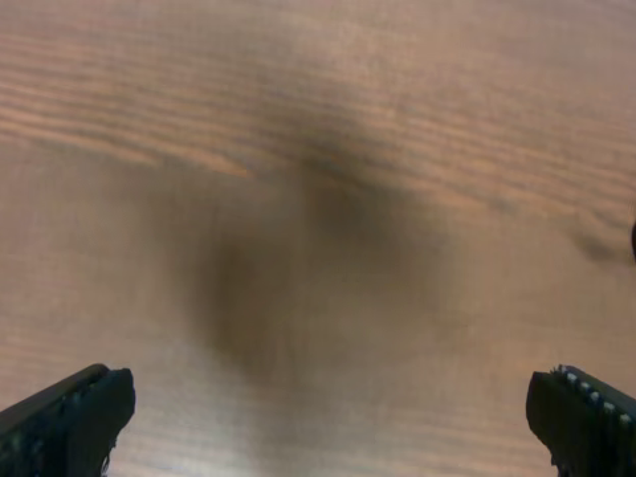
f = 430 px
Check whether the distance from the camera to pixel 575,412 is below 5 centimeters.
Nope.
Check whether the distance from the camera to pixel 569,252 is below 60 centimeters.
Yep.
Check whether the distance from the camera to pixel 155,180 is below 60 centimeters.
Yep.
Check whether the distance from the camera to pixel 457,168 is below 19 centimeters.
Nope.
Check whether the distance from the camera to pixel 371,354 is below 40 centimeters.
Yep.
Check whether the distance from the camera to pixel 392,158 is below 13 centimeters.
Nope.
